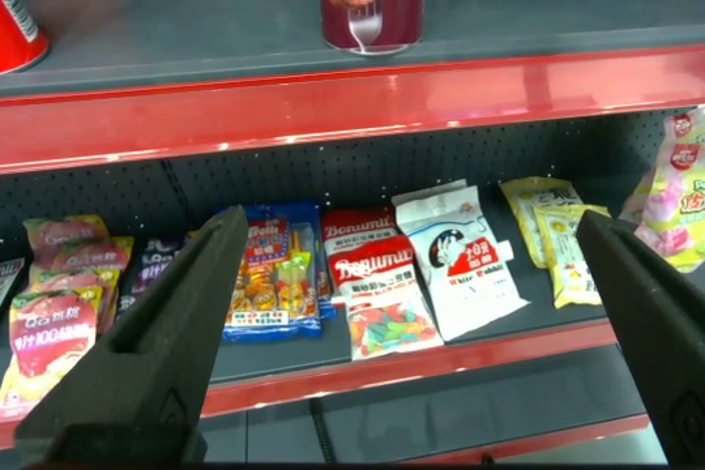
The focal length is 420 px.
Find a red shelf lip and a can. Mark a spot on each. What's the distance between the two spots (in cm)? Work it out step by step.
Red shelf lip: pixel (72, 129), depth ~ 24.0 cm
Can: pixel (371, 26), depth ~ 24.5 cm
Gap across the image ~ 18.2 cm
Depth gap = 24.5 - 24.0 = 0.5 cm
Distance = sqrt(gap across the image**2 + depth gap**2) = sqrt(18.2**2 + 0.5**2) = 18.2 cm
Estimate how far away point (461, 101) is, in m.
0.26
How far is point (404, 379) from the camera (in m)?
0.61
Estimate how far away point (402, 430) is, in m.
0.88
